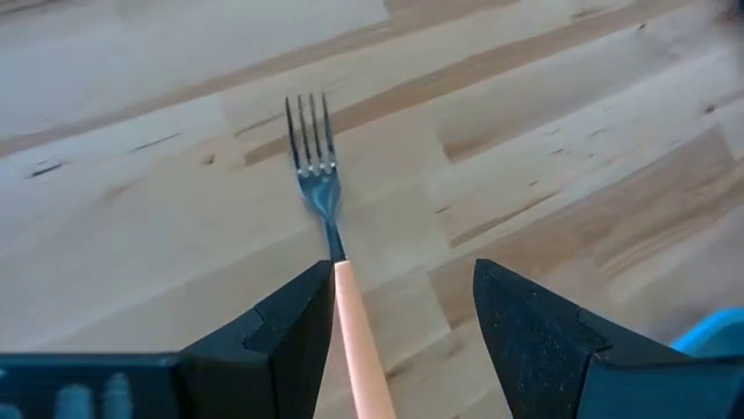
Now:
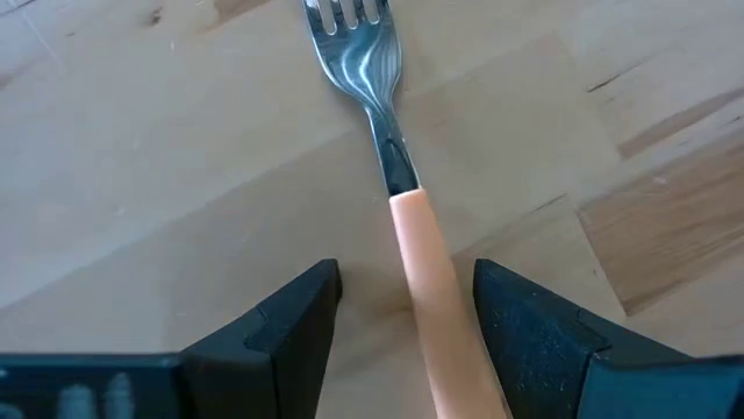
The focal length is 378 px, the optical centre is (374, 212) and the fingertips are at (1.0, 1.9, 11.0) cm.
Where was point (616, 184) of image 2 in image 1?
[446, 260]
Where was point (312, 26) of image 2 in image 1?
[296, 171]
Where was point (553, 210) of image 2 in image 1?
[414, 273]
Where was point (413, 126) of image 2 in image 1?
[345, 226]
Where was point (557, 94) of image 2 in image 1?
[419, 213]
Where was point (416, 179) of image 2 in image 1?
[345, 256]
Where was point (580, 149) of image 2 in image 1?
[430, 242]
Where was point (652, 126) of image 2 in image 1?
[467, 231]
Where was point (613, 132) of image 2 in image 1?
[447, 234]
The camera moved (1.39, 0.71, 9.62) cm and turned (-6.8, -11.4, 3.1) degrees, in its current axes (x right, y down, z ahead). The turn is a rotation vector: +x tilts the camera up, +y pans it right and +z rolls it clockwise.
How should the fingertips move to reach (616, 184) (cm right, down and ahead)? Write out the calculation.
Same point in image 1: (446, 260)
Lens distortion: small
Corrected for the turn = (446, 260) rotated by (6.8, 11.4, -3.1) degrees = (529, 210)
Disparity in x = 529 - 616 = -87 px
Pixels from centre = 529 - 374 = 155 px
Depth = (focal length · move right - pixels from centre · move ahead) / disparity = (378 · 1.39 - 155 · 9.62) / (-87) = (525.42 - 1491.1) / (-87) = -965.68 / (-87) = 11.1 cm
Right of the camera = (x - centre x) · depth / focal length = (616 - 374) · 11.1 / 378 = 7.1 cm
Down from the camera = (y - centre y) · depth / focal length = (184 - 212) · 11.1 / 378 = -0.8 cm
From the fingertips = (right, down, depth) - fingertips = (7.1, -0.8, 11.1) - (1.0, 1.9, 11.0) = (6.1, -2.7, 0.1) cm
Is that point where the fingertips would close? no
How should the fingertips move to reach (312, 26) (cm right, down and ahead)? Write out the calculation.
Same point in image 1: (296, 171)
Lens distortion: small
Corrected for the turn = (296, 171) rotated by (6.8, 11.4, -3.1) degrees = (368, 128)
Disparity in y = 128 - 26 = 102 px
Pixels from centre = 128 - 212 = -84 px
Depth = (focal length · move down - pixels from centre · move ahead) / disparity = (378 · 0.71 - (-84) · 9.62) / 102 = (268.38 - (-808.08)) / 102 = 1076.46 / 102 = 10.6 cm
Right of the camera = (x - centre x) · depth / focal length = (312 - 374) · 10.6 / 378 = -1.7 cm
Down from the camera = (y - centre y) · depth / focal length = (26 - 212) · 10.6 / 378 = -5.2 cm
From the fingertips = (right, down, depth) - fingertips = (-1.7, -5.2, 10.6) - (1.0, 1.9, 11.0) = (-2.7, -7.1, -0.4) cm
Is that point where the fingertips would close? no
